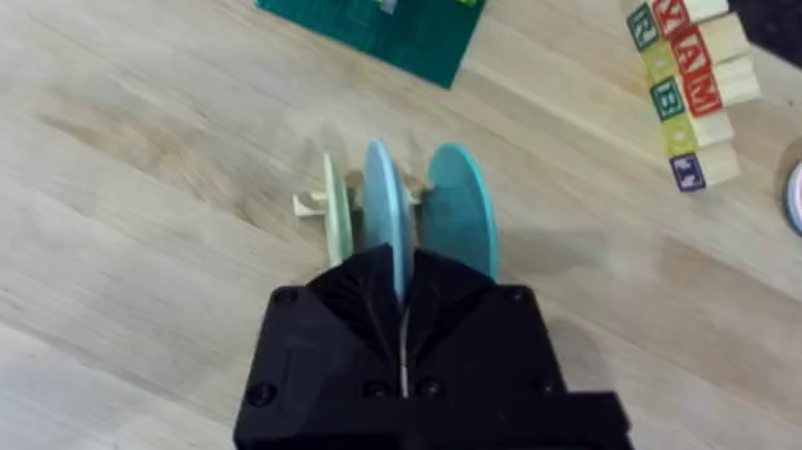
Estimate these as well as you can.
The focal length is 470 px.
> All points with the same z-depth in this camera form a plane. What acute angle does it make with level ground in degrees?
6 deg
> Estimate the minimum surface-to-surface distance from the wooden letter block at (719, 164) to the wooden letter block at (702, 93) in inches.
0.9 inches
